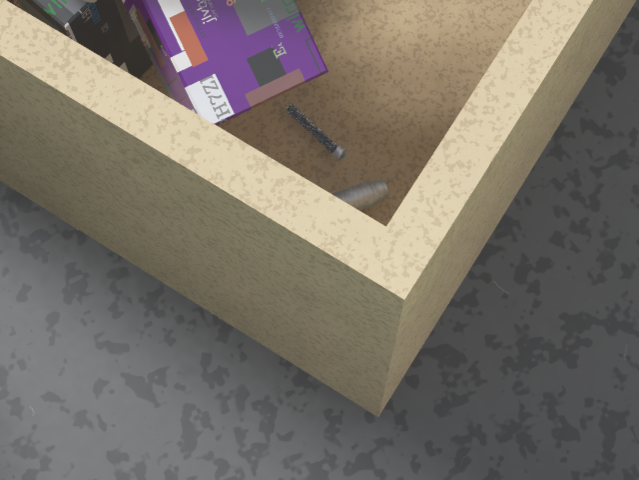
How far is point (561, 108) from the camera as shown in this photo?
427 mm

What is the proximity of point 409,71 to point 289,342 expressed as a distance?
124mm

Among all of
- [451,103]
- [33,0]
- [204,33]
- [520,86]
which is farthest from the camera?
[451,103]

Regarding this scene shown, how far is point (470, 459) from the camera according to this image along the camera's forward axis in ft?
1.431

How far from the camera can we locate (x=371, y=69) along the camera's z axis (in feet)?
1.562

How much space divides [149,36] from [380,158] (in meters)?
0.117

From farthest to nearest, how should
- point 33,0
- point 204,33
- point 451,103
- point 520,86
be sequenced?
1. point 451,103
2. point 33,0
3. point 204,33
4. point 520,86

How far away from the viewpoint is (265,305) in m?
0.380

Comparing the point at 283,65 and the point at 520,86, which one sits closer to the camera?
the point at 520,86

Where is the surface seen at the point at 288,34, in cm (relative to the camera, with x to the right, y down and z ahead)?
(-0.9, -6.1, 37.4)

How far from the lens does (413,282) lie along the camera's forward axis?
0.279 metres

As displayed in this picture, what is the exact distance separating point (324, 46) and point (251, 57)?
112mm

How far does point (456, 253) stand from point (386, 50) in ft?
0.495

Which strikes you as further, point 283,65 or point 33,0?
point 33,0

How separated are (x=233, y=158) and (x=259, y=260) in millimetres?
48

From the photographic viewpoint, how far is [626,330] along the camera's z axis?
1.473 ft

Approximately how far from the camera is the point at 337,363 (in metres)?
0.394

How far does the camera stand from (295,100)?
0.473m

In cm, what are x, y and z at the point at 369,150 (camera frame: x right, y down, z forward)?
(1.9, -3.3, 46.7)

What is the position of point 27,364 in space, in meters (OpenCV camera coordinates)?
(-0.104, 0.044, 0.448)

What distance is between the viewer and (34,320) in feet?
1.484

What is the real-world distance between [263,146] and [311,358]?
0.304 feet

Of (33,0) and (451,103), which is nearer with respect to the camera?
(33,0)
